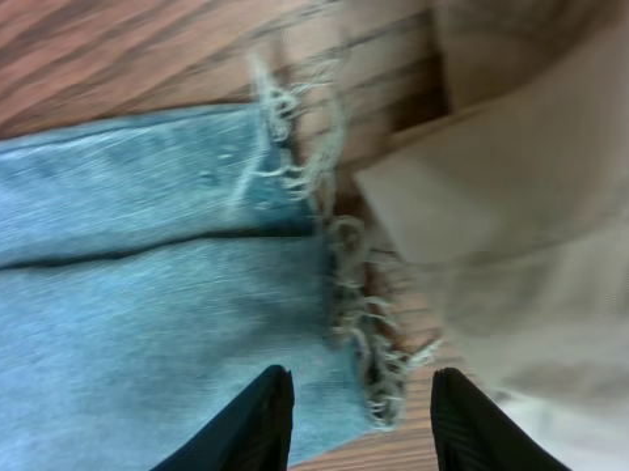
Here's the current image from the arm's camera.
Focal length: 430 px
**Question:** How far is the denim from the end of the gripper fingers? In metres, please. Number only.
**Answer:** 0.102

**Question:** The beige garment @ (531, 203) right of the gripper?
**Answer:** yes

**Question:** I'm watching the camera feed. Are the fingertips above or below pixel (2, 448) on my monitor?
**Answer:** above

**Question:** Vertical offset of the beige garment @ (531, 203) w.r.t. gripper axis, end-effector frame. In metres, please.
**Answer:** 0.045 up

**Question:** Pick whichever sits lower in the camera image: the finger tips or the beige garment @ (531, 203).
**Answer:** the finger tips

